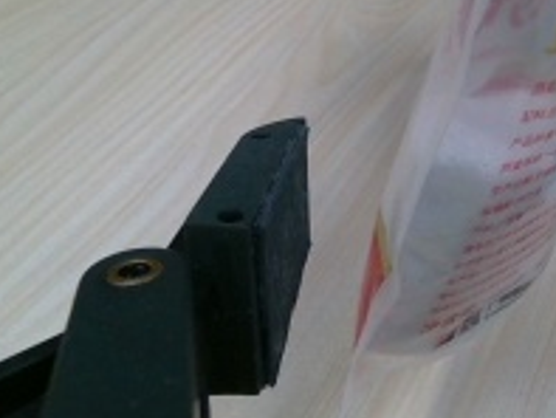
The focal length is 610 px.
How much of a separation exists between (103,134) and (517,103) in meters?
0.24

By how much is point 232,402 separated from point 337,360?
0.04 m

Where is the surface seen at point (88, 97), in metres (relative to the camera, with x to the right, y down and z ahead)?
(-0.094, -0.057, 0.332)

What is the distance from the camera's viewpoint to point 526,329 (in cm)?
25.6

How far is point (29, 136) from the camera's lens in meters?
0.32

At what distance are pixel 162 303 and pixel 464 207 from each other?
0.07 meters

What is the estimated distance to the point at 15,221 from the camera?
286 mm

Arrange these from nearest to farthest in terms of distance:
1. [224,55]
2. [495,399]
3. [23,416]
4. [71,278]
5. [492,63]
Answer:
[23,416] → [492,63] → [495,399] → [71,278] → [224,55]

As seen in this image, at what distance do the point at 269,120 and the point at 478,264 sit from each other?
0.21 metres

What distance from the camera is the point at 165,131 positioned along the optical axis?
320 mm

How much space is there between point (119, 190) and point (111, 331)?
236mm

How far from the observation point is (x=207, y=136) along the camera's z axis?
318 millimetres

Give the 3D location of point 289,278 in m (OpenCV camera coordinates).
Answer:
(0.002, 0.011, 0.097)

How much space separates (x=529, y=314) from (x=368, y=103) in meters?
0.14

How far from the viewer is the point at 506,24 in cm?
9.9

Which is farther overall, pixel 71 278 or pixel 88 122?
pixel 88 122

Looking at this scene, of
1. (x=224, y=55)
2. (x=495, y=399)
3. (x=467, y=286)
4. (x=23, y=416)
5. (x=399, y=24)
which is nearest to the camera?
(x=23, y=416)

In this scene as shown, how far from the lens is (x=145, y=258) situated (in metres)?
0.08

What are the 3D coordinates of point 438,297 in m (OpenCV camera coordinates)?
(0.037, 0.021, 0.139)

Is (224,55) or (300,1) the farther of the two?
(300,1)

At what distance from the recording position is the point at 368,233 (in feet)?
0.94

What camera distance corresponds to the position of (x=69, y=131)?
0.32 m

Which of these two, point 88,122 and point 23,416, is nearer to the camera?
point 23,416
